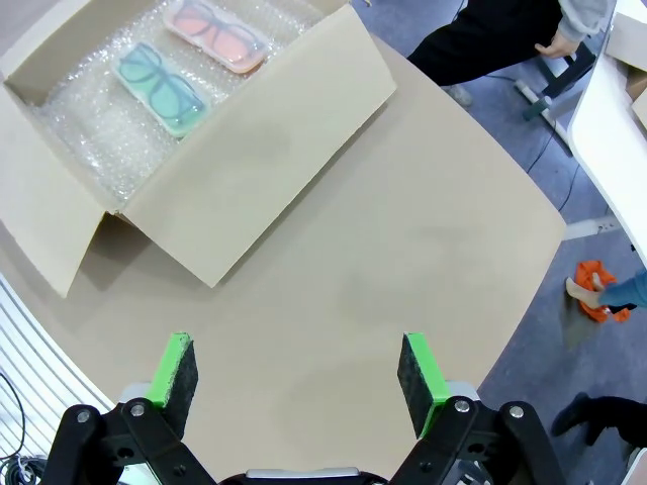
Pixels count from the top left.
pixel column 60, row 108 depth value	0.37 metres
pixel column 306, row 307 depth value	0.41 metres
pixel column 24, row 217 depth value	0.29 metres
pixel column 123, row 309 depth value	0.37 metres
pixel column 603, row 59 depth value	0.63 metres
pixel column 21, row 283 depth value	0.35 metres
